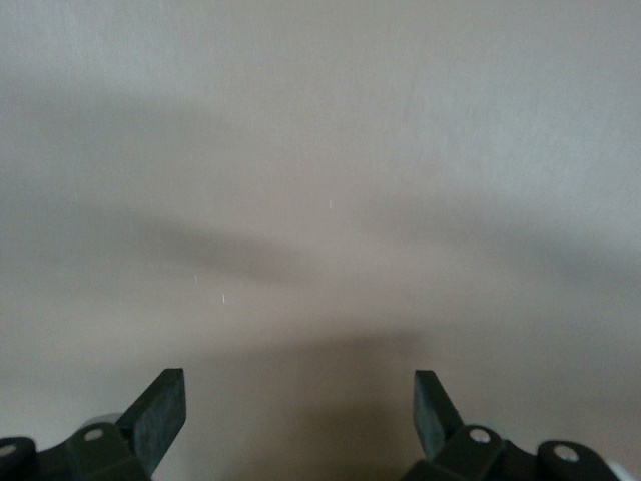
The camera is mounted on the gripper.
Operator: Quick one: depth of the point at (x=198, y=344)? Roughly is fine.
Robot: 310 mm
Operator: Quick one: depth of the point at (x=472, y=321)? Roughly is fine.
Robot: 312 mm
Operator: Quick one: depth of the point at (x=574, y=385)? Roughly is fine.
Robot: 334 mm
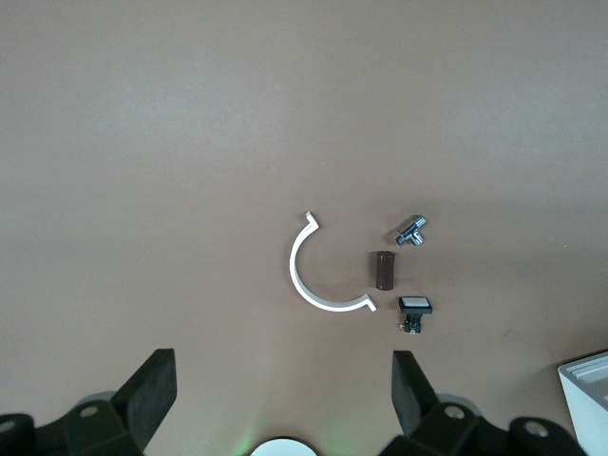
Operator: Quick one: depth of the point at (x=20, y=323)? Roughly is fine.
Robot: 674 mm
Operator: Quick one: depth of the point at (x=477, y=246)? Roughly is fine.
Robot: 615 mm
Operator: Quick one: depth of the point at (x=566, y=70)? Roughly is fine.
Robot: 552 mm
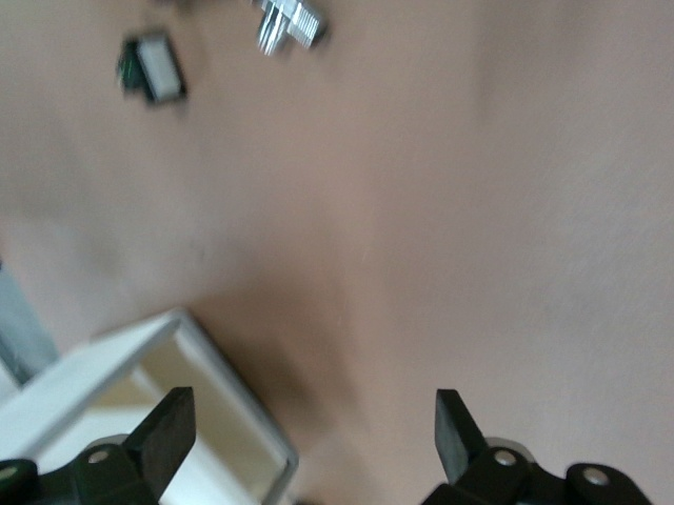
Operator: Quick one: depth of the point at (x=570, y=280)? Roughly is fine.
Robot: 272 mm
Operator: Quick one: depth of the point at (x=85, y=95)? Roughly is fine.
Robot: 395 mm
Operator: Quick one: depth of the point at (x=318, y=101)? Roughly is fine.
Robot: 289 mm
